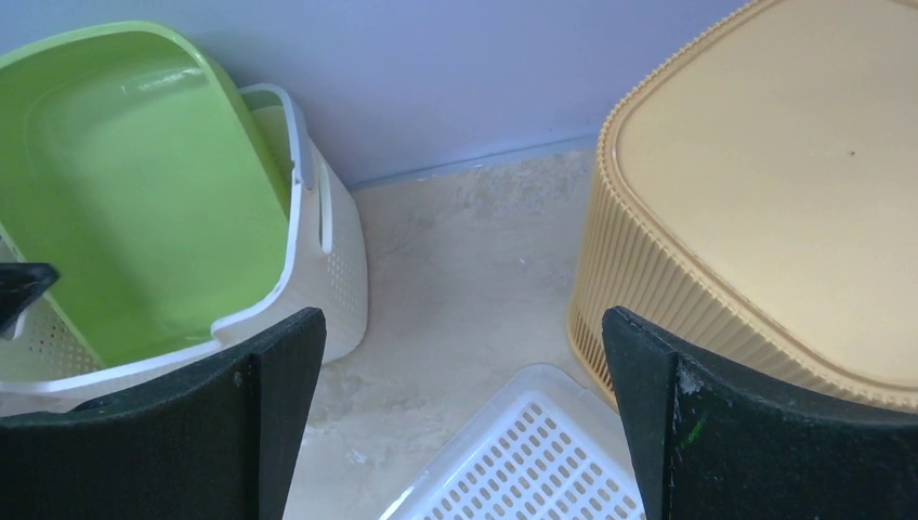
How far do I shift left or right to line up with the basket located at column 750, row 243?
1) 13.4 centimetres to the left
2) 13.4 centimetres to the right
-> 2
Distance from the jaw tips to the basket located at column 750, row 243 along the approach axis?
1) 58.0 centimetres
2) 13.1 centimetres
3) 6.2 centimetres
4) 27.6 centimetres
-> 3
